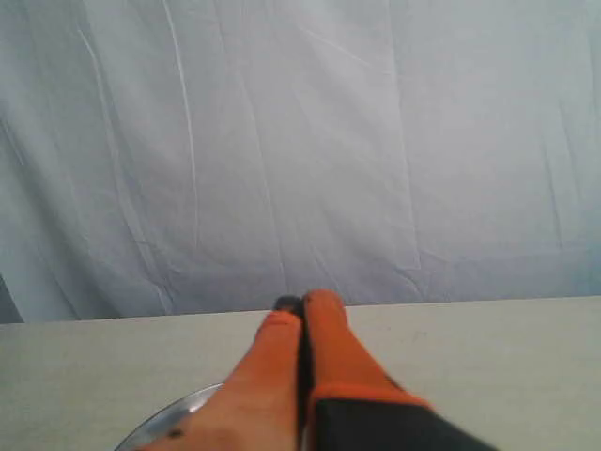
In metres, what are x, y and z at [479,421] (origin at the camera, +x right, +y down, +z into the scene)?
(0.167, 0.199, 0.433)

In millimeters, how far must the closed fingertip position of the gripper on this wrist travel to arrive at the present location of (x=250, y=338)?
555

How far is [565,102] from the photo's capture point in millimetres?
691

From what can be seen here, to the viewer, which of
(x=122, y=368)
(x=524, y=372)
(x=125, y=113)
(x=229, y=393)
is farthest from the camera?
(x=125, y=113)

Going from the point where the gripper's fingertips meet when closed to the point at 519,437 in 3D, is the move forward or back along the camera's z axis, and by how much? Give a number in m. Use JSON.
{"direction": "forward", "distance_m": 0.286}

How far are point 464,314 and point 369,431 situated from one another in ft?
2.028

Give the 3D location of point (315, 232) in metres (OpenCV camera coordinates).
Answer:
(0.029, 0.045, 0.799)

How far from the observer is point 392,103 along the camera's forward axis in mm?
730

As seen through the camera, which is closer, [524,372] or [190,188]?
[524,372]

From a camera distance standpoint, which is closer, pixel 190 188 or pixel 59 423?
pixel 59 423

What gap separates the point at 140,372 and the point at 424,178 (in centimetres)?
50.5

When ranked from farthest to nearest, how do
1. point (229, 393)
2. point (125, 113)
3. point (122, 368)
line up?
point (125, 113), point (122, 368), point (229, 393)

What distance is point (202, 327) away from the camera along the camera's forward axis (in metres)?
0.704

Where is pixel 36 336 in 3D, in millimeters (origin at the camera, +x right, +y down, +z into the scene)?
(-428, 212, 761)

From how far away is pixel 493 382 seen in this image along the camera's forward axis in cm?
48.2

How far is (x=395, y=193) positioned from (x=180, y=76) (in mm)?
407

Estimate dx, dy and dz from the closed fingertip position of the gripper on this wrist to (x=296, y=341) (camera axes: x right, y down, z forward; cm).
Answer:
(-0.2, -0.7, -2.8)

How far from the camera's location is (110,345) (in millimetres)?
692

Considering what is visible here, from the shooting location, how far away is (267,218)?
0.813m

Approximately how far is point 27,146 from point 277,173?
0.471 m

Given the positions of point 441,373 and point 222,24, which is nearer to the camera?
point 441,373

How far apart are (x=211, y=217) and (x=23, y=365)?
356 mm

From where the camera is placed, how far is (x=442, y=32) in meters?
0.692

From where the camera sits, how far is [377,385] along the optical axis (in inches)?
2.98

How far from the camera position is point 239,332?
673mm

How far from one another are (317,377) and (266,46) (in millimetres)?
719

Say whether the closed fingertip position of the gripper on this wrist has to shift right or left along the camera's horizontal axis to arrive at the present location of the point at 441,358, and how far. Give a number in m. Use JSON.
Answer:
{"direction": "right", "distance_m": 0.163}
